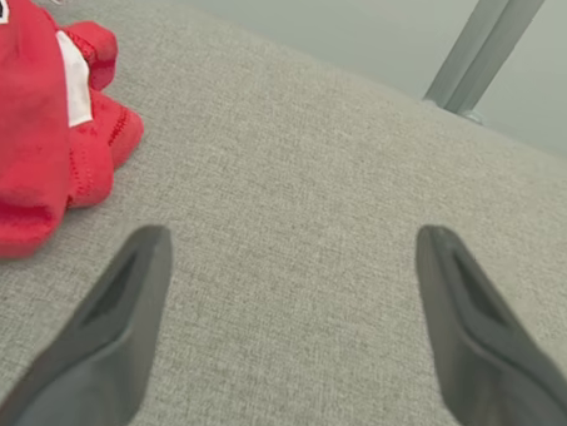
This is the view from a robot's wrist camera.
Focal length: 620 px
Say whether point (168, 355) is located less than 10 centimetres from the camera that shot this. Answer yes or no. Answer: no
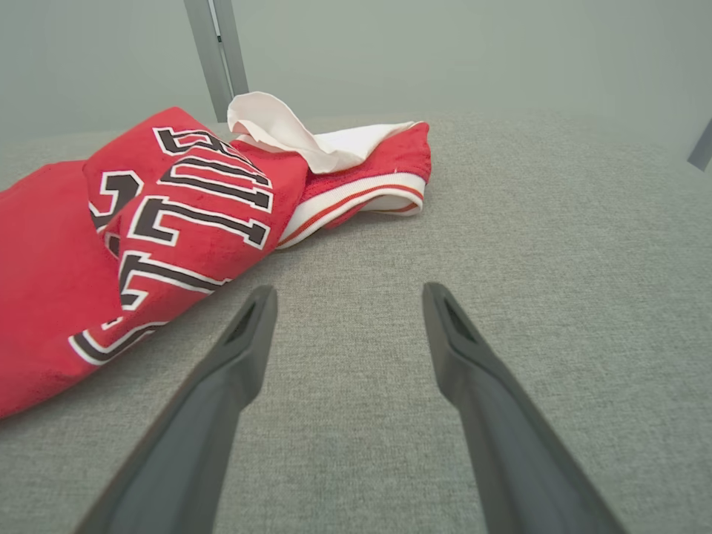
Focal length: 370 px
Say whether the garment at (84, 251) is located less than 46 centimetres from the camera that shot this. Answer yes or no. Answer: yes
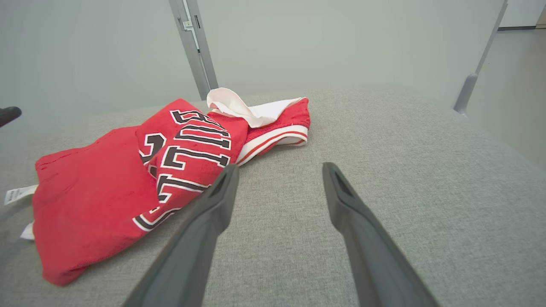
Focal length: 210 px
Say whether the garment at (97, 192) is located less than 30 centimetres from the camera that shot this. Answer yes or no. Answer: yes
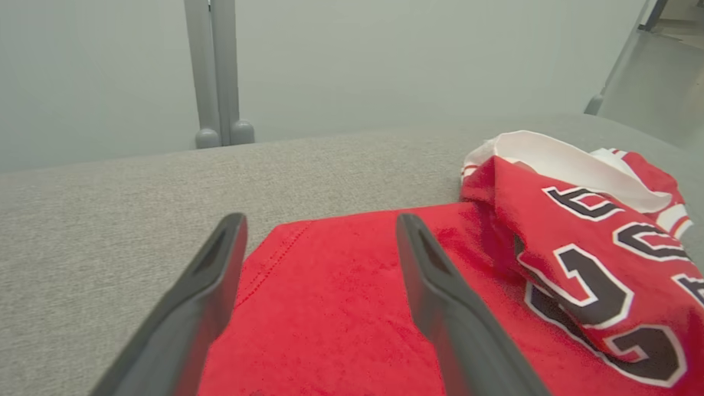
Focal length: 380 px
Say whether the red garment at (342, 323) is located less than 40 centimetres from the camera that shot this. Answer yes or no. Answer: yes
